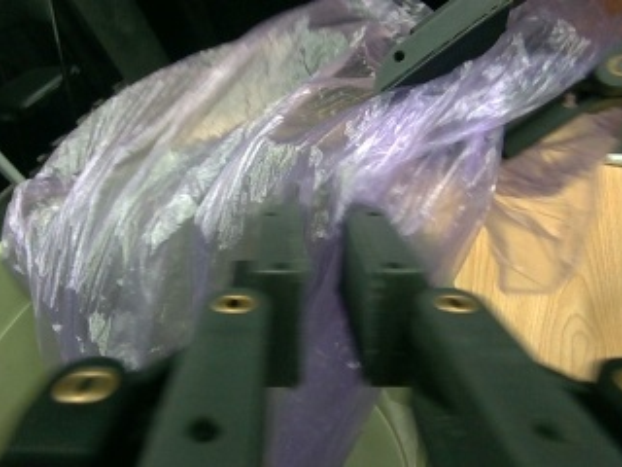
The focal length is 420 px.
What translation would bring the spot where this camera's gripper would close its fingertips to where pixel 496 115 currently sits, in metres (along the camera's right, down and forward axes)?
(0.051, -0.041, 0.010)

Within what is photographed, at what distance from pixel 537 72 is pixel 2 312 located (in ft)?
0.79

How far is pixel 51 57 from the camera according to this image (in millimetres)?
1804

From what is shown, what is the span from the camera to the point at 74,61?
5.481 ft

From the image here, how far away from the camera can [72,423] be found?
0.168 ft

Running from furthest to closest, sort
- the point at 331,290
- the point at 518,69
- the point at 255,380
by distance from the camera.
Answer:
the point at 518,69
the point at 331,290
the point at 255,380

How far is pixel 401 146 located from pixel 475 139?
22 mm

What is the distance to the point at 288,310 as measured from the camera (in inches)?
3.10

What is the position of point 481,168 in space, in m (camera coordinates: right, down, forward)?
(0.046, -0.018, 0.116)

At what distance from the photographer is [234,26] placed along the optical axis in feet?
4.05

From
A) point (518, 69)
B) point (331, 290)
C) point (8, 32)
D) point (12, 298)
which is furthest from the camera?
point (8, 32)

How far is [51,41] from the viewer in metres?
1.73

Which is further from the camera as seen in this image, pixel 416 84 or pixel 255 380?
pixel 416 84

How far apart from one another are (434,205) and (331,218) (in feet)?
0.09

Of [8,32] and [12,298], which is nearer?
[12,298]

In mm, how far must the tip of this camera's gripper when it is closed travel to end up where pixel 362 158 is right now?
30

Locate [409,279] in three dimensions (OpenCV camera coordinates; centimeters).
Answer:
(1.7, 0.8, 7.6)

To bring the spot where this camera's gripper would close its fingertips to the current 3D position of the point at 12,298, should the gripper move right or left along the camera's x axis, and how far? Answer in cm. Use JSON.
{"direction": "left", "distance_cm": 14.8}

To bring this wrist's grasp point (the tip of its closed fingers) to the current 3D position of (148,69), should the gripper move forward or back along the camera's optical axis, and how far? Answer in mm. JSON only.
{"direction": "forward", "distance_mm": 1214}

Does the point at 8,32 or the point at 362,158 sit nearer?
the point at 362,158

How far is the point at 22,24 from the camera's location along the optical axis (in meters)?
1.73

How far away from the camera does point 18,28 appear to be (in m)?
1.75

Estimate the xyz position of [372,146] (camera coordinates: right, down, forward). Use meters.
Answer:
(0.017, -0.024, 0.118)

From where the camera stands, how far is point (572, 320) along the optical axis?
1.019ft

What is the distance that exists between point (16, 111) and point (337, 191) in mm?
1898

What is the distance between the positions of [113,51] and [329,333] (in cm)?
144.7
